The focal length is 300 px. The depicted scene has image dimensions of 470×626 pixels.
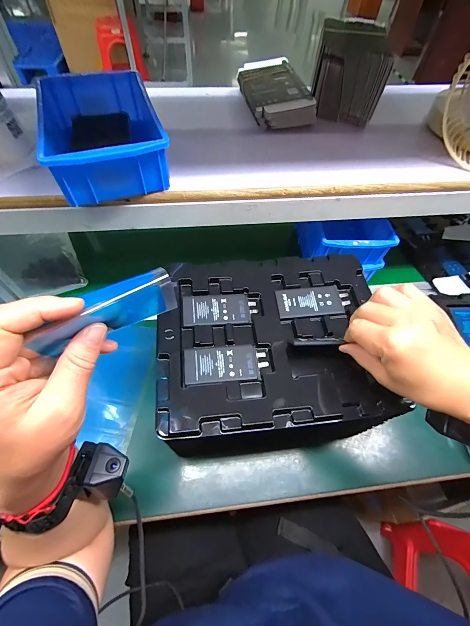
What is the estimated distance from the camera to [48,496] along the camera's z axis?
0.735 feet

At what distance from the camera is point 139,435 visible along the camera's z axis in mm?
439

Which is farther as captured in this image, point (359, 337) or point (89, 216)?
point (89, 216)

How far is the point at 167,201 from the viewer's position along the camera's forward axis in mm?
380

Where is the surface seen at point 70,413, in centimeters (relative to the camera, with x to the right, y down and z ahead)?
(-9.8, 5.9, 17.5)

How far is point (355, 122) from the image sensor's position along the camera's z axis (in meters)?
0.472

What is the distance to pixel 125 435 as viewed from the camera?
0.429 metres

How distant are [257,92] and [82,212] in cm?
31.4

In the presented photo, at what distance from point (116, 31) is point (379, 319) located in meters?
2.753

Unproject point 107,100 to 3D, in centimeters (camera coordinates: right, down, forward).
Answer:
(-17.8, -29.7, 41.2)

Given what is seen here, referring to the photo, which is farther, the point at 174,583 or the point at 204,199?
the point at 174,583

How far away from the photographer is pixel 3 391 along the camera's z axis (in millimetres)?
157

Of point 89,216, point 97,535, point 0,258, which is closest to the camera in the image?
point 97,535

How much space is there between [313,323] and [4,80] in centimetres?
63.8

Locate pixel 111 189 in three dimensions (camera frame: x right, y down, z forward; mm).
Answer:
(-144, -144, 344)

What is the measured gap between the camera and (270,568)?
332 millimetres

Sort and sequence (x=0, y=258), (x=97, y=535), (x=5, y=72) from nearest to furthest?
(x=97, y=535) < (x=5, y=72) < (x=0, y=258)

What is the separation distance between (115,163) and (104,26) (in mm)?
2598

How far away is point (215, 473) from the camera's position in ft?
1.331

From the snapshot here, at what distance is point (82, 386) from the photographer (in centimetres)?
18.2

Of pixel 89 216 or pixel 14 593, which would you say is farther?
pixel 89 216

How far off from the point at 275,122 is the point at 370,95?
142 mm

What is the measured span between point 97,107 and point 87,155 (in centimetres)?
18.1
